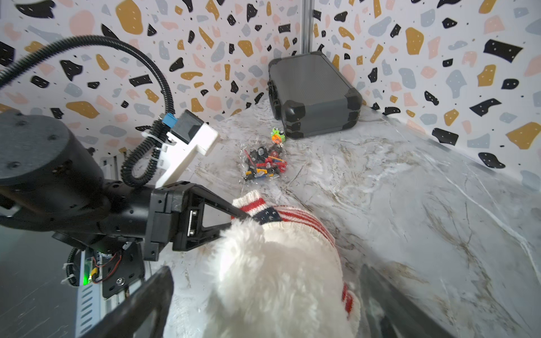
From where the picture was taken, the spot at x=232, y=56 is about 25.3 in away.
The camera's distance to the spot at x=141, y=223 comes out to 7.8 in.
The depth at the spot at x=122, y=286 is 13.9 in.
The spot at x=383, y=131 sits 21.5 in from the camera.
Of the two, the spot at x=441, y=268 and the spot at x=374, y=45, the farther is the spot at x=374, y=45.
